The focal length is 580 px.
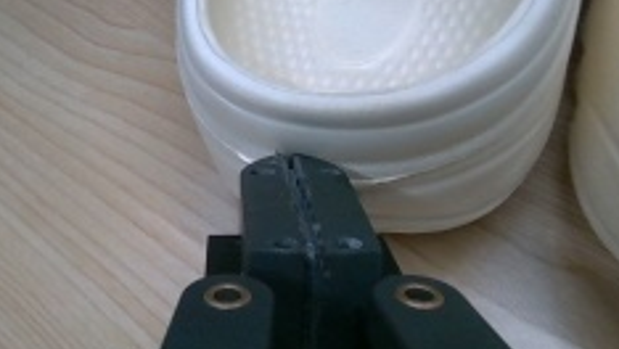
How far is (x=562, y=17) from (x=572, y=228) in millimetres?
66

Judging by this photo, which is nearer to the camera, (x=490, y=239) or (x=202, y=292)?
(x=202, y=292)

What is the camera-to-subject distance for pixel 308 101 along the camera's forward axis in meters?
0.10

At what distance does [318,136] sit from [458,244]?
6.6 cm

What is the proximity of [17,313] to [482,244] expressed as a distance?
12.6 cm

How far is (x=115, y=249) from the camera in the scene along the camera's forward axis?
15.9 cm

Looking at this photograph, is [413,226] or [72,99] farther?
[72,99]

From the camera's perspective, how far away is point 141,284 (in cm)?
15.3

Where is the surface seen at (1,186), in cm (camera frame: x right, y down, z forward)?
(-9.9, 0.4, 17.5)

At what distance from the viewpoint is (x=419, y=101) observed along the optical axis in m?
0.09

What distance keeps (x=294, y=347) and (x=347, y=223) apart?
1.9cm

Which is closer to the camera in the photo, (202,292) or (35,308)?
(202,292)

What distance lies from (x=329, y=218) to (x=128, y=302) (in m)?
0.09

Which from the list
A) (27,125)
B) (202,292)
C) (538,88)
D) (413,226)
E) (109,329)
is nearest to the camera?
(202,292)

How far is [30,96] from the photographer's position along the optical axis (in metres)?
0.19

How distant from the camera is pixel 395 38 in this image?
11.9 cm

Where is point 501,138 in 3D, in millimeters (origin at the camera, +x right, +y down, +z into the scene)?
(32, -6, 101)

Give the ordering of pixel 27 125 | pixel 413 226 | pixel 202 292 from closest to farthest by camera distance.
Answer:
pixel 202 292 < pixel 413 226 < pixel 27 125

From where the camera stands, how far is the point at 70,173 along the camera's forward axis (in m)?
0.17

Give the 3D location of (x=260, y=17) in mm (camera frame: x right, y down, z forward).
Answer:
(-11, -34, 125)

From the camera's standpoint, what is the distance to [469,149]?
99 millimetres

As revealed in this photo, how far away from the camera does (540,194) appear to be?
0.500 ft
